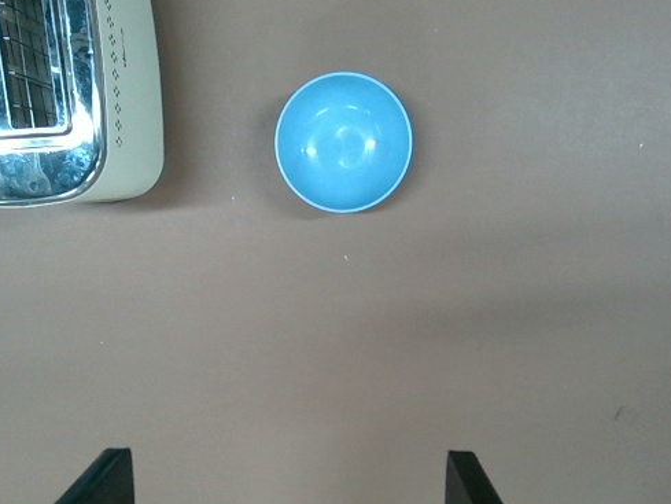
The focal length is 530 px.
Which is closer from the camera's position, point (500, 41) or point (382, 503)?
point (500, 41)

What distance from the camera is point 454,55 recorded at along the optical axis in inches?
22.66

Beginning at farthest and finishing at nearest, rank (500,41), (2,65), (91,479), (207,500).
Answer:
(207,500) > (500,41) > (2,65) > (91,479)

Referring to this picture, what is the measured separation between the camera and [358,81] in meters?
0.54

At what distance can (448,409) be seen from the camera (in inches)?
24.23

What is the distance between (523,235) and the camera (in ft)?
1.96

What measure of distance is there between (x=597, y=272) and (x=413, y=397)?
25.1cm

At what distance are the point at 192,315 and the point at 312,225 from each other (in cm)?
16.9

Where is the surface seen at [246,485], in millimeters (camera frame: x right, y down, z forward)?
(-107, 280, 620)

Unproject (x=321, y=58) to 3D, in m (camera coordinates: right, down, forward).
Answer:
(-0.015, -0.204, 0.574)

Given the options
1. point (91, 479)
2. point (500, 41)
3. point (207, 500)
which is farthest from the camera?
point (207, 500)

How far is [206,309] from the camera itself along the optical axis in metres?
0.60

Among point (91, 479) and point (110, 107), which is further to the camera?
point (110, 107)

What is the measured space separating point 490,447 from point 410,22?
0.48 meters

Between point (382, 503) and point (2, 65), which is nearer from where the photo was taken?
point (2, 65)

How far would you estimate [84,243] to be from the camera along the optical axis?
0.58 metres

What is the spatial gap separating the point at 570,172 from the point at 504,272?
129 mm

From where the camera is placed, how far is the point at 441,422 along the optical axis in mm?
617

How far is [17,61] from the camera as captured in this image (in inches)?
16.34

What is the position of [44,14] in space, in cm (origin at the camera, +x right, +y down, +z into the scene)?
(-21.8, -17.8, 40.1)

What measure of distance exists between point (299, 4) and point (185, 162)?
8.03 inches

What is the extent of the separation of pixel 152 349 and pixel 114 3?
0.35 metres

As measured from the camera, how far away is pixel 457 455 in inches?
5.81
